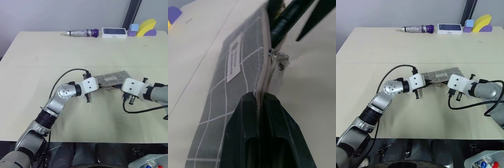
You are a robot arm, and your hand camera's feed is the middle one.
<question>does point x=222, y=28 sit further than 26 centimeters away from the lens</question>
<answer>yes</answer>
<question>does the grid pouch located at x=237, y=73 sit further than 7 centimeters away from the lens</question>
<answer>yes</answer>
<question>does point x=292, y=12 sit further than 6 centimeters away from the lens</question>
<answer>yes</answer>
<question>does point x=223, y=19 sit further than 30 centimeters away from the lens</question>
<answer>yes</answer>
<question>does point x=275, y=113 sit further than 3 centimeters away from the lens</question>
<answer>yes</answer>
